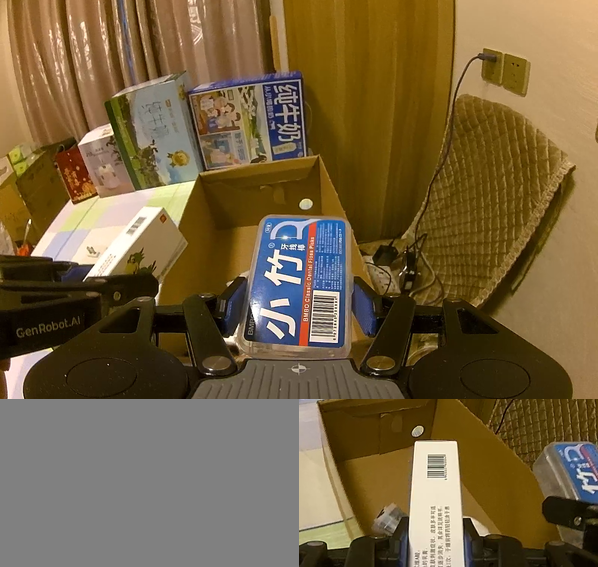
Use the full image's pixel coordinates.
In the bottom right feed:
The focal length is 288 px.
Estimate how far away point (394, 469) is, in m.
0.488
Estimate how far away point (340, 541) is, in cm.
36.7
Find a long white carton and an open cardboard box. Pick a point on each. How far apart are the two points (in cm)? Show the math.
Long white carton: at (435, 495), depth ≈ 14.0 cm
Open cardboard box: at (483, 437), depth ≈ 40.4 cm
Offset in the image plane ≈ 7.9 cm
Depth offset = 40.4 - 14.0 = 26.4 cm
Straight-line distance = sqrt(offset in the image plane^2 + depth offset^2) = sqrt(7.9^2 + 26.4^2) = 27.6 cm
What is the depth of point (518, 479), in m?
0.356
